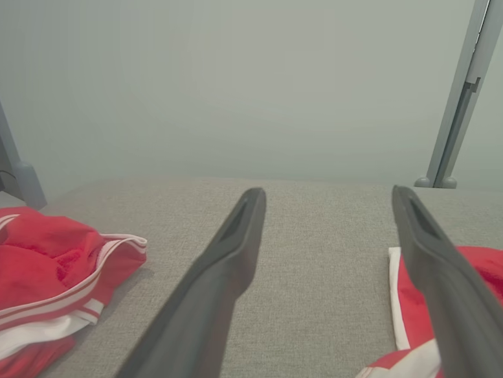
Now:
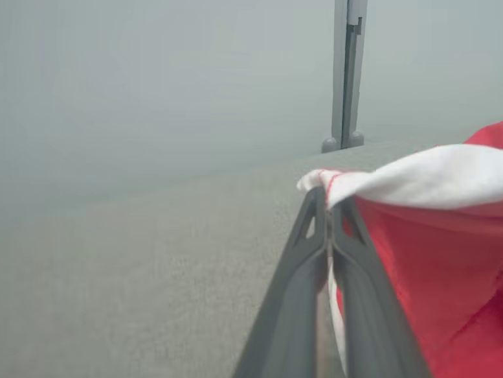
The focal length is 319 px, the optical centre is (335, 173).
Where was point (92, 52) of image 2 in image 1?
[262, 71]
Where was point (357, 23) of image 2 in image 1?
[474, 81]
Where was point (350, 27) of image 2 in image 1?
[467, 84]
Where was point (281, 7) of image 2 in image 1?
[411, 60]
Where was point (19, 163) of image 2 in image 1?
[189, 138]
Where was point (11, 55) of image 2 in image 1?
[210, 62]
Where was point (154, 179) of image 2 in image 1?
[273, 175]
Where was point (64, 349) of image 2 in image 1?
hidden
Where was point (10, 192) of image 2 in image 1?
[176, 156]
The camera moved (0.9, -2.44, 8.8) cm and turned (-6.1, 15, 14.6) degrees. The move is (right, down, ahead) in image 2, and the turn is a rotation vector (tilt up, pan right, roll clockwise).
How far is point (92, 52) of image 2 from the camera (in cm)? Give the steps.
In image 1: (262, 71)
Lens distortion: too large to triangulate
Depth by eye ~ 48.4 cm
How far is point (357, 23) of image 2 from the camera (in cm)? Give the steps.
In image 1: (474, 81)
Lens distortion: small
With the camera's turn undone = (474, 81) rotated by (6.1, -15, -14.6) degrees = (357, 29)
Shift in y = 29 - 23 = 6 px, too small to triangulate
Depth by eye ~ 66.2 cm
